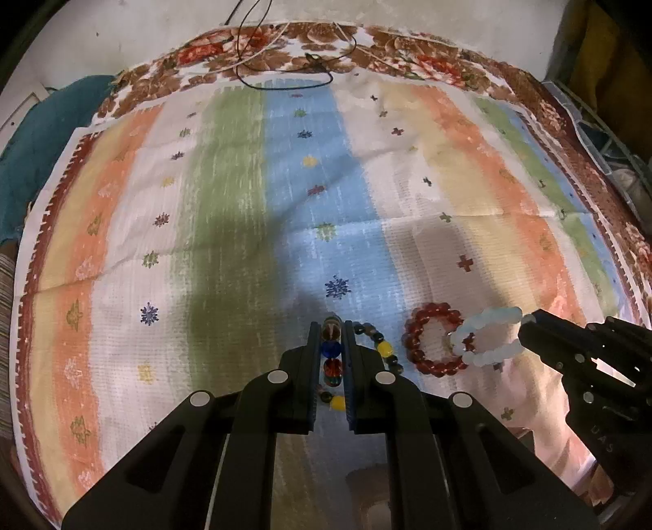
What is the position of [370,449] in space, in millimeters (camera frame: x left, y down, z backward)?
(-33, 148, -165)

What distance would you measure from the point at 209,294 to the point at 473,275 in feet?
0.874

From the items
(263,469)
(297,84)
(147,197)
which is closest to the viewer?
(263,469)

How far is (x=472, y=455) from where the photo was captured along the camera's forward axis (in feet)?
0.134

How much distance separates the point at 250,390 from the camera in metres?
0.069

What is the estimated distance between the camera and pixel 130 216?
23.9 cm

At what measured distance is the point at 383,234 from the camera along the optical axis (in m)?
0.251

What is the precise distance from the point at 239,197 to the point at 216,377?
0.617 feet

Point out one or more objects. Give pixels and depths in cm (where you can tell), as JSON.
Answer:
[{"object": "black cord", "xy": [287, 88]}, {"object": "dark red bead bracelet", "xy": [428, 343]}, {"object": "striped cloth", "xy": [228, 228], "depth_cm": 24.3}, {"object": "multicoloured bead bracelet", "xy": [331, 351]}]

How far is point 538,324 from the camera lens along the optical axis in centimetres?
11.3

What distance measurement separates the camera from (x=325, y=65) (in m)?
0.442

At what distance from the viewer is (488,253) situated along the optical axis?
25.3 cm

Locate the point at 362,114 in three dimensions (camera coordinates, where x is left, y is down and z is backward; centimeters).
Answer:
(-5.2, -25.1, -35.1)

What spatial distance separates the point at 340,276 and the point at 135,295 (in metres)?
0.212

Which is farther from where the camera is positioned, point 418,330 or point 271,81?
point 271,81

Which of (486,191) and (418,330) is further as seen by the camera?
(486,191)

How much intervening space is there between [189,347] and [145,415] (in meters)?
0.085

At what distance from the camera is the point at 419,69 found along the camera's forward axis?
48.2 cm
